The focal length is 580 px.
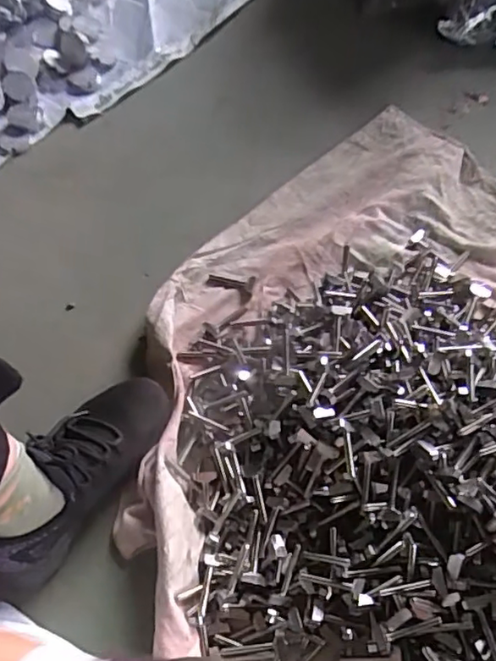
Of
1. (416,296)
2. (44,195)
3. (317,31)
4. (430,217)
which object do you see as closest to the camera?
(416,296)

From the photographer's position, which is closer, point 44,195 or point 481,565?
point 481,565

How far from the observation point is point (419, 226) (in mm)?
771

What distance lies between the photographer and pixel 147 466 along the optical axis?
598 millimetres

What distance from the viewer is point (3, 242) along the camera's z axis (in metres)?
0.814

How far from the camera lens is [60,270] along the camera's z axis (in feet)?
2.609

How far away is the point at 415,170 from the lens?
2.678 ft

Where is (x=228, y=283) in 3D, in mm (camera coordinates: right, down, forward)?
(-19, -49, 752)

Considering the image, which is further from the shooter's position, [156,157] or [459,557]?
[156,157]

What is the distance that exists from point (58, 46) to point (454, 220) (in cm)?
62.6

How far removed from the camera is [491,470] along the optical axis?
499 mm

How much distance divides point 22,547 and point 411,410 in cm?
38.1

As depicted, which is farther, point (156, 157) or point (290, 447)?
point (156, 157)

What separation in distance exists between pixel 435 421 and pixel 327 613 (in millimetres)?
211

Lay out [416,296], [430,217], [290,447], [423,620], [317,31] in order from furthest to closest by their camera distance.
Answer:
[317,31]
[430,217]
[416,296]
[290,447]
[423,620]

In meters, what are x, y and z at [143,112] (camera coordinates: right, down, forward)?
(-0.144, -0.301, 0.959)

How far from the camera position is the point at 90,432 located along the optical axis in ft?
1.892

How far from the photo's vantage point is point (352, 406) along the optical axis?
1.846 ft

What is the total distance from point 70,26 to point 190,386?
62.0cm

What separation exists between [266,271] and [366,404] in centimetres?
25.9

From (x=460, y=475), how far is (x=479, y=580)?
3.81 inches

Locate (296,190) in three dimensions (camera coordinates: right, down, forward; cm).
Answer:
(7.1, -17.5, 82.8)

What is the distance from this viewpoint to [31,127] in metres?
0.913
